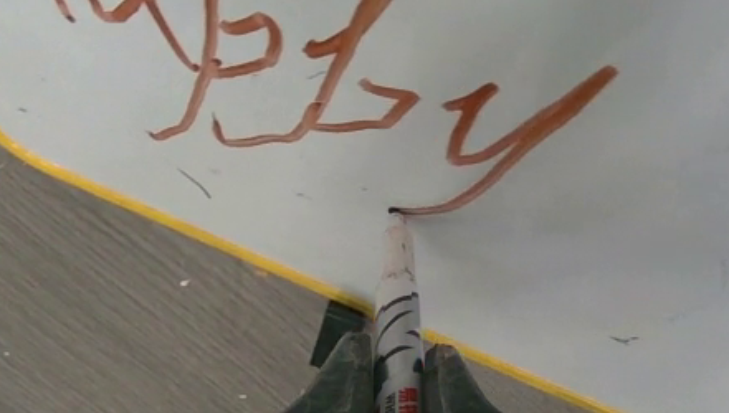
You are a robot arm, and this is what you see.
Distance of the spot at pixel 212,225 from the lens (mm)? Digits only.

237

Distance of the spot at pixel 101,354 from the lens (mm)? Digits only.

280

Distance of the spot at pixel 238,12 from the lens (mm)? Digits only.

156

